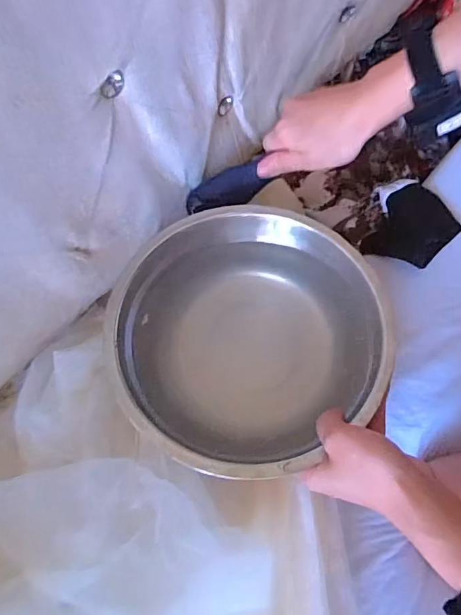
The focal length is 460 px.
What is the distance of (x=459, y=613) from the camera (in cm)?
23.6

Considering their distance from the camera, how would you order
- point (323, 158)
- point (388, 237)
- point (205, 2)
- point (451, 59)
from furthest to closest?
point (388, 237) > point (323, 158) > point (205, 2) > point (451, 59)

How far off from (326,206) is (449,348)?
229 millimetres

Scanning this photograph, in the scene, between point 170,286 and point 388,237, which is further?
point 388,237

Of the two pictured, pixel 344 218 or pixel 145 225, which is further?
pixel 344 218

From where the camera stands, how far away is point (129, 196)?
413mm

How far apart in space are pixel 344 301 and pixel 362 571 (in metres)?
0.23

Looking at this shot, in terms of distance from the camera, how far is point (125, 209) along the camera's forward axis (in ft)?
1.37

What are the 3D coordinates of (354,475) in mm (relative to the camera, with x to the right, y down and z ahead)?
(84, 113, 294)

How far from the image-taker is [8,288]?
0.37 metres

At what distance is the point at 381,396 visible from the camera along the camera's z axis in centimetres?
33.8

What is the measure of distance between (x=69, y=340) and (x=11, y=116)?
204 millimetres

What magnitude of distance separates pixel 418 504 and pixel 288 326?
19.7cm

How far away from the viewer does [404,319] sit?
1.447 ft

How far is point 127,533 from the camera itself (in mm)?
289

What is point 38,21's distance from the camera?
285mm

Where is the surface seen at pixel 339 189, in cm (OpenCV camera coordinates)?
(13.2, -14.0, 54.0)

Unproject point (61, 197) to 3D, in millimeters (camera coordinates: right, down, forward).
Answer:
(-125, -82, 362)

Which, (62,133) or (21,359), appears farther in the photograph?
(21,359)

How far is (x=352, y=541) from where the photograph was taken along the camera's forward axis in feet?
1.21

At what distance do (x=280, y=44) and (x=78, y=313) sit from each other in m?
0.33

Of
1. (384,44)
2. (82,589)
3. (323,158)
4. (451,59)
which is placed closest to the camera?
(82,589)

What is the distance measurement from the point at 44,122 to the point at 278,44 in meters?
0.26
